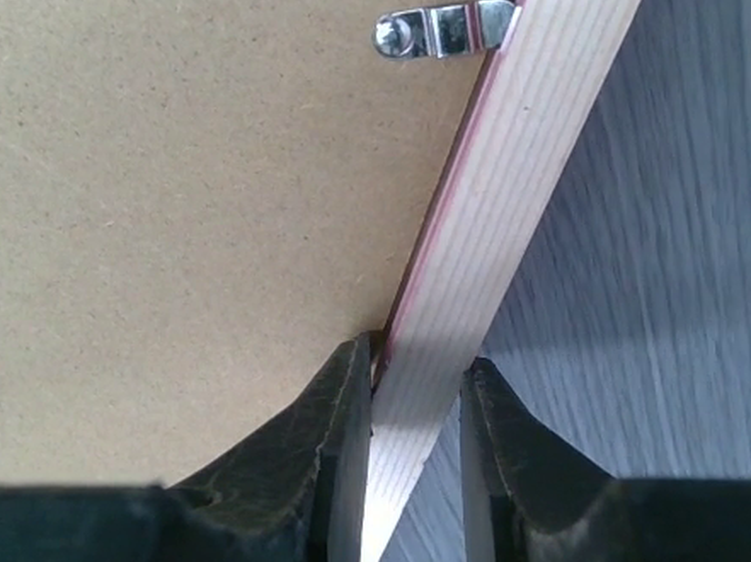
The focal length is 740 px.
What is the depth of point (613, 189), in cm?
13.6
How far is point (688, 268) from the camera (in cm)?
14.4
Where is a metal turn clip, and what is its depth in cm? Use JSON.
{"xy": [441, 31], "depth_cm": 12.1}
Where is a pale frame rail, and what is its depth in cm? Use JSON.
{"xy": [540, 126], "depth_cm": 12.3}
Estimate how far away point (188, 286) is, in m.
0.152
